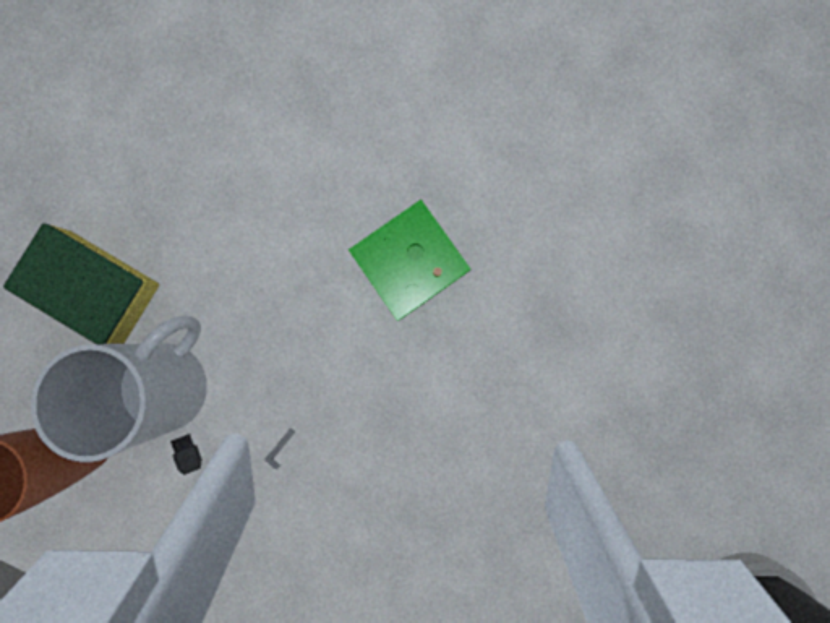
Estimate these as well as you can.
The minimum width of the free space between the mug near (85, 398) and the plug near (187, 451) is 7 mm.
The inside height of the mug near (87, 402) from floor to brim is 82 mm.
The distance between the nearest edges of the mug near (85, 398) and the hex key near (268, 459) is 70 mm.
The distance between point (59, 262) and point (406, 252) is 284 mm.
